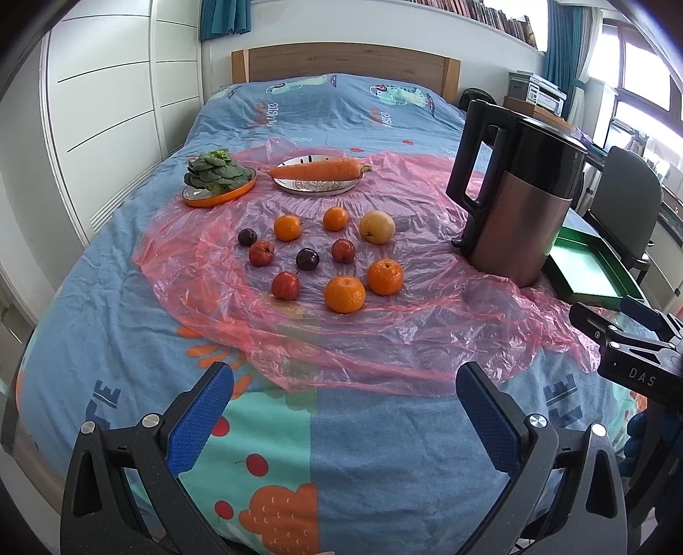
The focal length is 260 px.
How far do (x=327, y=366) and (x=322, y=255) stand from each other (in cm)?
16.5

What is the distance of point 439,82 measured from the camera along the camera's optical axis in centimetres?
131.1

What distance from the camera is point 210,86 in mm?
1292

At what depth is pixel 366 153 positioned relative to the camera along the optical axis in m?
0.67

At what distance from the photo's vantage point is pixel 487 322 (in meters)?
0.27

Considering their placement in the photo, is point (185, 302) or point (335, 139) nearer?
point (185, 302)

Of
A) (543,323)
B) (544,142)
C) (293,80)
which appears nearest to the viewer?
(544,142)

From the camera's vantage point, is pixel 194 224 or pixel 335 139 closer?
pixel 194 224

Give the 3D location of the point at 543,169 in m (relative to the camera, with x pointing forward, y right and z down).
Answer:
(0.221, 0.240, -0.141)

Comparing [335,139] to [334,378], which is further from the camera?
[335,139]

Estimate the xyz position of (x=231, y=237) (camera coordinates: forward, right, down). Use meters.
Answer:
(0.369, -0.169, -0.077)

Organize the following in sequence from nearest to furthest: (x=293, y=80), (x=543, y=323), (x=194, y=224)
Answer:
(x=543, y=323) → (x=194, y=224) → (x=293, y=80)

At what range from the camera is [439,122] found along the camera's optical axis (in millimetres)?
1130

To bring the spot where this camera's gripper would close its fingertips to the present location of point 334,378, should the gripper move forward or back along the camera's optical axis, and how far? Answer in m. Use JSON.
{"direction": "forward", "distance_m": 0.102}

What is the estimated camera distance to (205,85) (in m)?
1.27

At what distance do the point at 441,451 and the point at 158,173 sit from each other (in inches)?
37.90

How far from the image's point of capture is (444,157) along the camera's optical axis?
2.289 ft

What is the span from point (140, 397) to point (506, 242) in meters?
0.48

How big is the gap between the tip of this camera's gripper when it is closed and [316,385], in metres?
0.11

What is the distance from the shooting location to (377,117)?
1.03m

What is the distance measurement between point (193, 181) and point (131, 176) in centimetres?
82.6

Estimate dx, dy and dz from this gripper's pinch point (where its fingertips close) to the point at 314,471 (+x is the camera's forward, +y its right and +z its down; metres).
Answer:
(0.044, -0.023, 0.115)

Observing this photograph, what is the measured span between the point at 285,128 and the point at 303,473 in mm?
1117

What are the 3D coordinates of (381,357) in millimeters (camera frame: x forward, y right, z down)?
(249, 38, 68)

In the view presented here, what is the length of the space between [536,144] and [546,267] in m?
0.23

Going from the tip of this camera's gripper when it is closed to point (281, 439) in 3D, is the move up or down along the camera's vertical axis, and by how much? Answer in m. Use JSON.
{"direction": "down", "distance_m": 0.094}

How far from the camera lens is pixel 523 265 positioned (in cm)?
31.1
